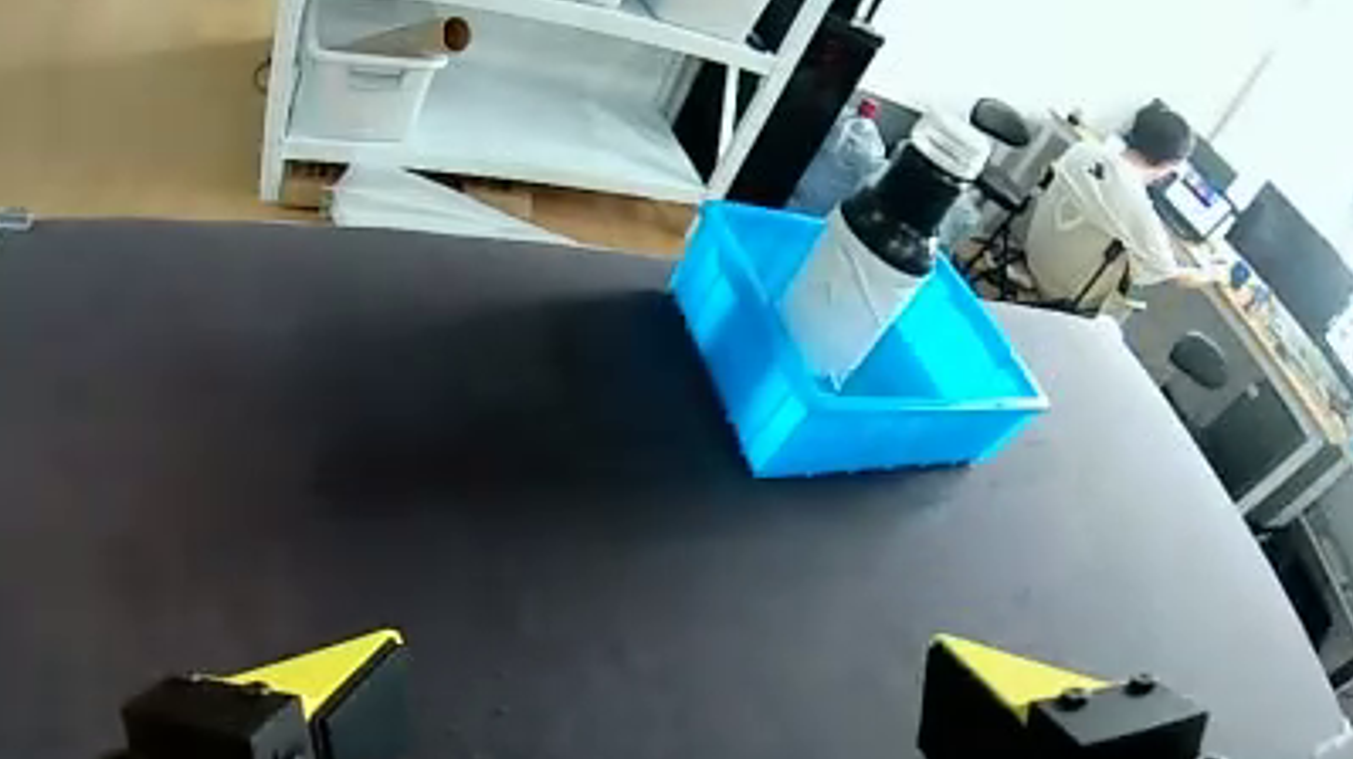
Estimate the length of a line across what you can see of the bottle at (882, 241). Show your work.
Physical size ≈ 5.9 cm
Opposite edges: (838, 210), (927, 273)
Apparent size = sqrt((927 - 838)^2 + (273 - 210)^2) = 109 px
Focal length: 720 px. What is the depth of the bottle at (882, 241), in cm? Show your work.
Distance = focal length * physical size / apparent size = 720 * 5.9 / 109 = 39.0 cm
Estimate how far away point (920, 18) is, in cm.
208.4
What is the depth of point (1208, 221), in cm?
221.0
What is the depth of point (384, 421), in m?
0.32
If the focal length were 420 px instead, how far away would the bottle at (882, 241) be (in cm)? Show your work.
Distance = focal length * physical size / apparent size = 420 * 5.9 / 109 = 22.7 cm
